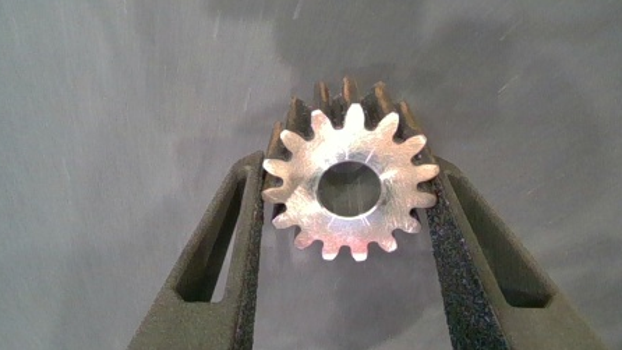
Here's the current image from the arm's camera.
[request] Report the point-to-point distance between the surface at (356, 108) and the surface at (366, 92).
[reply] 0.039m
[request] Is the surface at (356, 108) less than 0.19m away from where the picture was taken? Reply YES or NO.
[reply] YES
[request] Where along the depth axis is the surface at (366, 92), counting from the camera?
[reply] 0.137m
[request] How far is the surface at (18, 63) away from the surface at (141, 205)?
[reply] 0.057m
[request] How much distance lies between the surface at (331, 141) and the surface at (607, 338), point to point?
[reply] 0.160m
